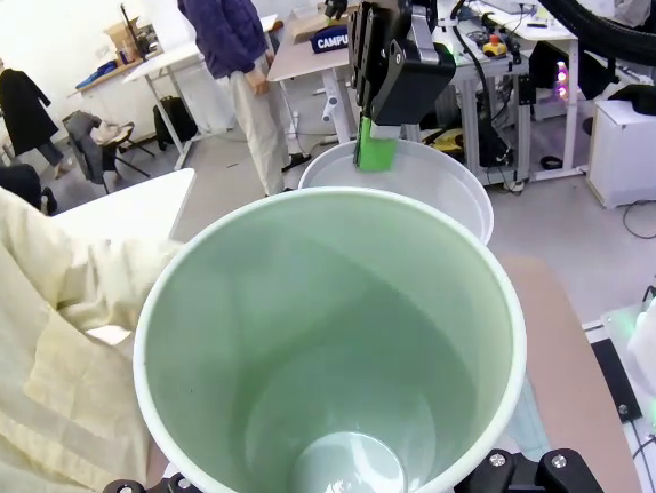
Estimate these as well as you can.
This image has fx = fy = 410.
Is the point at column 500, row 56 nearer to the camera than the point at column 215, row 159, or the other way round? point at column 500, row 56
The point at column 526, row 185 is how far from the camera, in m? 2.08
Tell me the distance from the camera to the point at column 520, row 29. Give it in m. 1.54
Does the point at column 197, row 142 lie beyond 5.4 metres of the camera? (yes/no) No.
